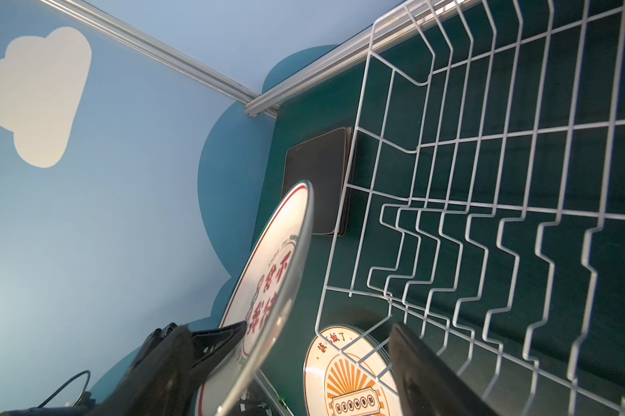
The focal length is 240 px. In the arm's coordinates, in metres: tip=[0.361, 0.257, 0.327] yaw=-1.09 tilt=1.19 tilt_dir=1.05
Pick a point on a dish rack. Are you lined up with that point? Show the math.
Dish rack: at (488, 246)
Going straight down, the gripper lands at: (510, 322)
Error right in the picture: about 0.004 m
Error up in the picture: about 0.076 m
Picture right, in the arm's axes = (cos(yaw), sin(yaw)) = (cos(-1.09), sin(-1.09)) = (0.462, -0.887)
Picture up, in the arm's axes = (-sin(yaw), cos(yaw)) = (0.887, 0.462)
Move = error right * picture right + error up * picture up = 0.004 * (0.462, -0.887) + 0.076 * (0.887, 0.462) = (0.069, 0.032) m
Target = tip + move = (0.361, 0.257) + (0.069, 0.032) = (0.430, 0.289) m
Length of the move = sqrt(0.069^2 + 0.032^2) = 0.076 m
Lined up (within 0.02 m)? 0.076 >= 0.02, so no
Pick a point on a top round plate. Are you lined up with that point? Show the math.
Top round plate: at (348, 401)
Going straight down, the gripper lands at: (510, 322)
Error right in the picture: about -0.238 m
Error up in the picture: about -0.110 m
Picture right, in the arm's axes = (cos(yaw), sin(yaw)) = (cos(-1.09), sin(-1.09)) = (0.462, -0.887)
Picture up, in the arm's axes = (-sin(yaw), cos(yaw)) = (0.887, 0.462)
Move = error right * picture right + error up * picture up = -0.238 * (0.462, -0.887) + (-0.110) * (0.887, 0.462) = (-0.208, 0.160) m
Target = tip + move = (0.361, 0.257) + (-0.208, 0.160) = (0.153, 0.417) m
Length of the move = sqrt((-0.208)^2 + 0.160^2) = 0.262 m
Lined up (within 0.02 m)? 0.262 >= 0.02, so no
